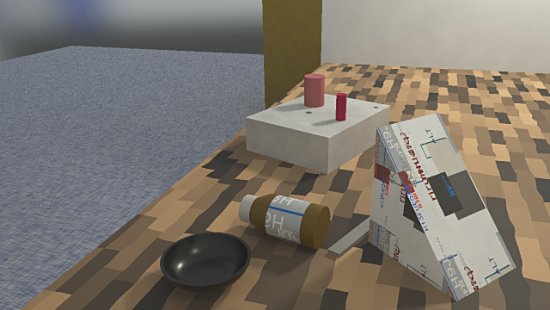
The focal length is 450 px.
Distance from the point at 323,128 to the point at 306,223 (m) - 0.224 m
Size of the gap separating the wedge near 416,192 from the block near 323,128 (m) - 0.152 m
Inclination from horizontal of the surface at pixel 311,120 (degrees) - 0 deg
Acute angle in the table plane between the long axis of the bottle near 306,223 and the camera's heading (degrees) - 61 deg
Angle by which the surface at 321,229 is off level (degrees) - 90 deg
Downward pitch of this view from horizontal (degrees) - 23 deg
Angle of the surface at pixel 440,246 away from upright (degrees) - 41 deg
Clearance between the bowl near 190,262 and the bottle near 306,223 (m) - 0.033 m
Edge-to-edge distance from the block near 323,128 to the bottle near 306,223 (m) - 0.141 m
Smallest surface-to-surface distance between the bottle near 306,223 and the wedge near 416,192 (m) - 0.040 m
